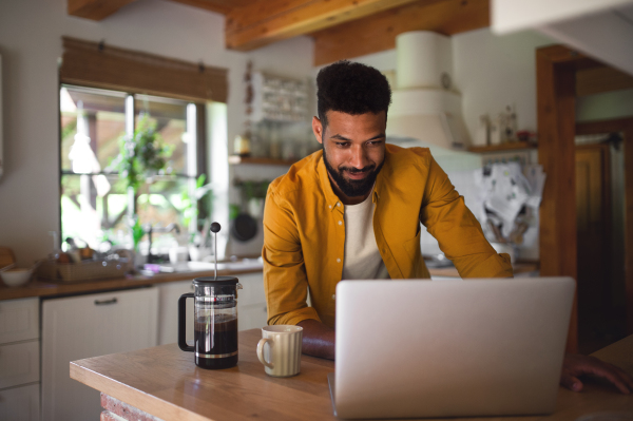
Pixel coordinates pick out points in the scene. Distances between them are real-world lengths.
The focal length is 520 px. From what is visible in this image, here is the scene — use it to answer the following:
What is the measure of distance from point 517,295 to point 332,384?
41 centimetres

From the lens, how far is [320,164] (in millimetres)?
1569

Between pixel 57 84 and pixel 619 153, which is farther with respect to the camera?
pixel 619 153

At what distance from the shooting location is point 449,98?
155 inches

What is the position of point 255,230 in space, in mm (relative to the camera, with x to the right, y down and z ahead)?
(-504, 167, 4297)

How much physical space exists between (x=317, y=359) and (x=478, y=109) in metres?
3.21

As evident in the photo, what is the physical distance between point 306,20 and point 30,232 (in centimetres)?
221

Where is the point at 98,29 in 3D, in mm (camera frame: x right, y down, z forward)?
(-1435, -1195, 3406)

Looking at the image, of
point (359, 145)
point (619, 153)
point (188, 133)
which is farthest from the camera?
point (619, 153)

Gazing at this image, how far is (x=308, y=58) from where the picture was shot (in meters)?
4.81

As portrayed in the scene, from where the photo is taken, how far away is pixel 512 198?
12.0 ft

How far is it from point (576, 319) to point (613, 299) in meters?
2.96

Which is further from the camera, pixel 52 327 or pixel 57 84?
pixel 57 84

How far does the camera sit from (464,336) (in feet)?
2.63

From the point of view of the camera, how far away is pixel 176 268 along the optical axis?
3.47 meters

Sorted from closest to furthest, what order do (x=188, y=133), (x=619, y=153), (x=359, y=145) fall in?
(x=359, y=145), (x=188, y=133), (x=619, y=153)

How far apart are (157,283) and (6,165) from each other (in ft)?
3.63

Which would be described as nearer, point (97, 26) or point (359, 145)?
point (359, 145)

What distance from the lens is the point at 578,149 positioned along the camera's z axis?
6.25m

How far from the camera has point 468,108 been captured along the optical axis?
4.03 meters

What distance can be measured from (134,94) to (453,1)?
247 cm

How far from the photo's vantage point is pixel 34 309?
8.13 ft

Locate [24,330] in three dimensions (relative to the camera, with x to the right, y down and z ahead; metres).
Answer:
(-1.38, 0.57, 2.45)
